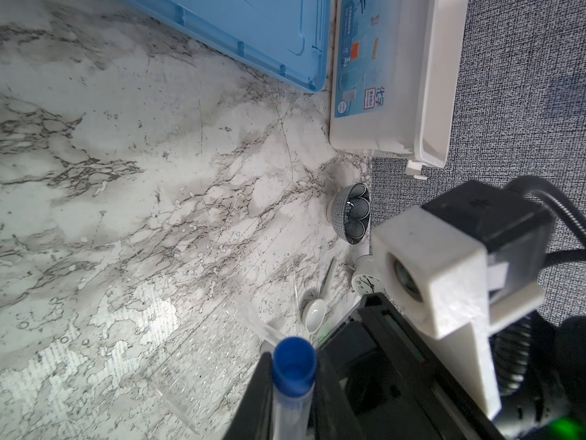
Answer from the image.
[INFO] less depth (the blue-capped tube at <293, 366> vs point <91, 91>): The blue-capped tube at <293, 366>
[INFO] depth diff point <318, 276> - point <202, 21>: 25.0 cm
[INFO] depth offset point <217, 163> relative to point <182, 90>: 4.2 cm
[INFO] how much farther point <340, 243> is than point <17, 150>: 39.2 cm
[INFO] distance the blue-capped tube at <293, 366> to point <217, 163>: 26.1 cm
[INFO] spatial distance point <91, 91> to point <202, 21>: 13.2 cm
